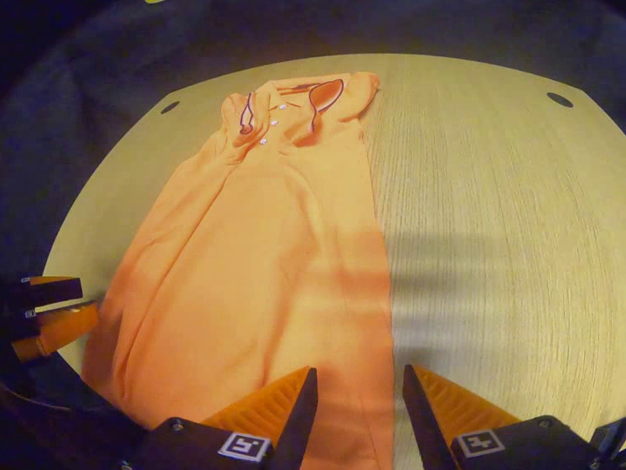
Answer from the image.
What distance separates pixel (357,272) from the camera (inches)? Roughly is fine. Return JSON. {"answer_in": 7}
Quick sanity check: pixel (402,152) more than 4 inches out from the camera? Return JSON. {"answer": true}
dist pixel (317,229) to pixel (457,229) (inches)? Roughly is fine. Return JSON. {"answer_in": 4}
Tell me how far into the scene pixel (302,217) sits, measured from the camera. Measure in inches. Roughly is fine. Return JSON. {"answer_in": 9}
